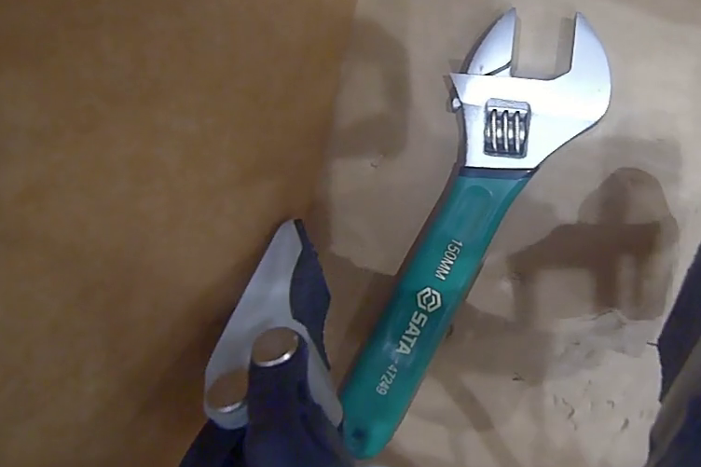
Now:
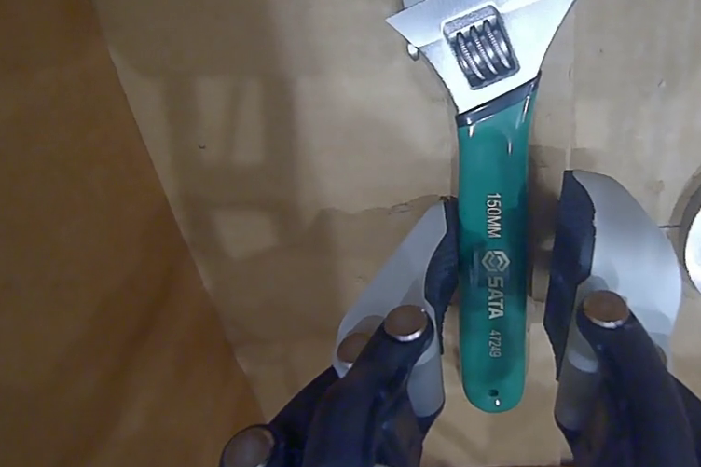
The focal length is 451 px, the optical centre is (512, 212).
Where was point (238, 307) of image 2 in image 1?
hidden
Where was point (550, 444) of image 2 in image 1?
out of view
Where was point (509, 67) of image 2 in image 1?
moved
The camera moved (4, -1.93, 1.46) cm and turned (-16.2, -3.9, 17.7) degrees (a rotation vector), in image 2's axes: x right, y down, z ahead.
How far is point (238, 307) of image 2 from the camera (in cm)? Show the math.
Match in image 1: hidden, so can't triangulate
Depth by eye ≈ 13.7 cm
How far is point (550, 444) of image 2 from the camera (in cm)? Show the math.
Match in image 1: out of view, so can't triangulate
Depth by eye ≈ 17.1 cm
